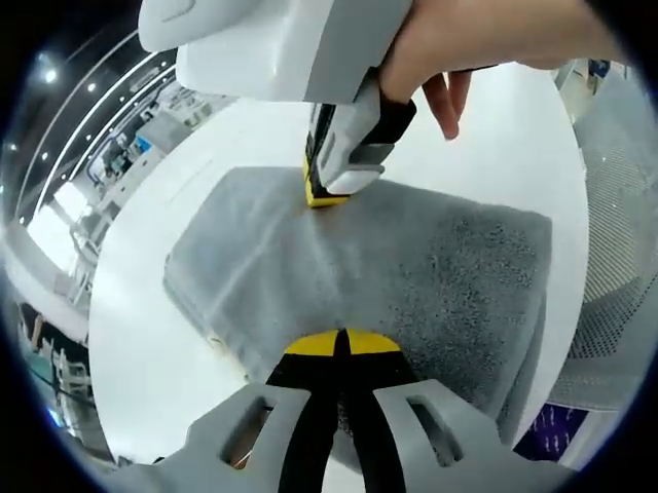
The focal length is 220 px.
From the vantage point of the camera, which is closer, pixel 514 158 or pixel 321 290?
pixel 321 290

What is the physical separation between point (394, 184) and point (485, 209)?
0.075 metres

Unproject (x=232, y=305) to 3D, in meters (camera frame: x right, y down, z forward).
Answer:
(-0.075, 0.048, 0.140)

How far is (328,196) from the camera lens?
0.139m

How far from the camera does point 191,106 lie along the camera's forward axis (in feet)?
6.869

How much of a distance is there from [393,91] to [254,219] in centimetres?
16.3

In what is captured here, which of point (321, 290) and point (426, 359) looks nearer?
point (426, 359)

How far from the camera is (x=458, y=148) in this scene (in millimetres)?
184

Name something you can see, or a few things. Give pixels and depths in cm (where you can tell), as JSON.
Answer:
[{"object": "grey folded towel", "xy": [411, 267], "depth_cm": 12.3}, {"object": "white table", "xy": [155, 340]}]

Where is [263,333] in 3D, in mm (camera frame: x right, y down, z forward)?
(-47, 60, 125)

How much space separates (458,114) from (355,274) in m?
0.114

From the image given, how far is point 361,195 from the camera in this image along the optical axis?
0.535 ft

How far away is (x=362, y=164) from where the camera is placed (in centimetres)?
10.0

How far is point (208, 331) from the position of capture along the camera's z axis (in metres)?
0.141

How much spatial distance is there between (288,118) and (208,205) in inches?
8.90

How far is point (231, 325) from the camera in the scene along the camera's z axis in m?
0.133

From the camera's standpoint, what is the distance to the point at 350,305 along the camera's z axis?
4.81 inches

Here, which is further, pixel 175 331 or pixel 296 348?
pixel 175 331
